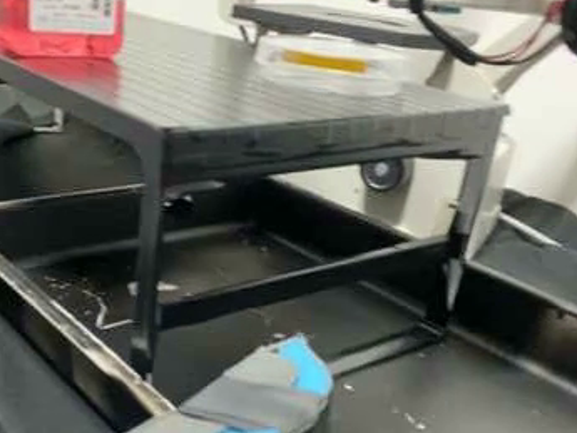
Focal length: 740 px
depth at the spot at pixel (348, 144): 37.5cm
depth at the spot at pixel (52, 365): 38.4cm
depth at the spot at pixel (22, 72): 39.6cm
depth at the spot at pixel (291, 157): 35.0cm
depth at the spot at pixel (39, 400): 35.8cm
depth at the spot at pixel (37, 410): 35.0cm
